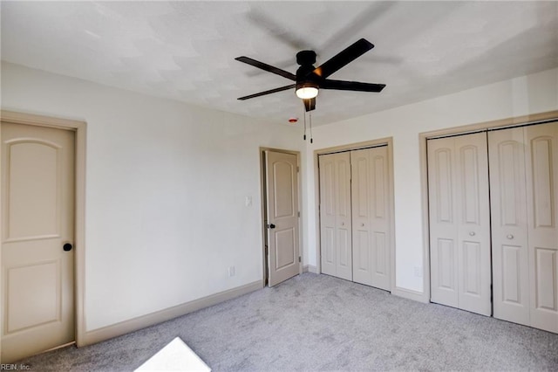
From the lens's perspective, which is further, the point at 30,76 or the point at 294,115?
the point at 294,115

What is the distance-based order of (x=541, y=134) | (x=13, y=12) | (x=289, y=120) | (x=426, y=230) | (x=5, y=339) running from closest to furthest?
(x=13, y=12), (x=5, y=339), (x=541, y=134), (x=426, y=230), (x=289, y=120)

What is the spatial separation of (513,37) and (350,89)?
1237 mm

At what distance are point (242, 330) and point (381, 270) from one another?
2.12 metres

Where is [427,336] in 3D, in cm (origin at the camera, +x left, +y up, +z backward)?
(-143, -145, -252)

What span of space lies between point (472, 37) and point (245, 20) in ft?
5.39

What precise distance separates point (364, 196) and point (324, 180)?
0.75m

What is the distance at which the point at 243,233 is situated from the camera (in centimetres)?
368

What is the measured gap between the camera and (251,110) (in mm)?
3504

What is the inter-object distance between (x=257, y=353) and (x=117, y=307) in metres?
1.49

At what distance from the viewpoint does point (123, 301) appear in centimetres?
266

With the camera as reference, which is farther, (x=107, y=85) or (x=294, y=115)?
(x=294, y=115)

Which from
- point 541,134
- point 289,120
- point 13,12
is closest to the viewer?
point 13,12

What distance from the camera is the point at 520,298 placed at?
268cm

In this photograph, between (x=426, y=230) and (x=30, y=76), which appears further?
(x=426, y=230)

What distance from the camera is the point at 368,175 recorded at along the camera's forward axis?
387 centimetres

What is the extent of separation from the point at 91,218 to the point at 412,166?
12.1 ft

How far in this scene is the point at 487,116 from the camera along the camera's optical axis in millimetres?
2844

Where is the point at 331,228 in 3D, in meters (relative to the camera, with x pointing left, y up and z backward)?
(-0.87, -0.70, -4.33)

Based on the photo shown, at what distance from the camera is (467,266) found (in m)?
3.01

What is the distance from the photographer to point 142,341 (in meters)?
2.51

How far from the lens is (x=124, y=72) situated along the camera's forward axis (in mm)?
2359

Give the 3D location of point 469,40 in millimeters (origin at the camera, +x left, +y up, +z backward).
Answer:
(-1425, 1086, -1956)
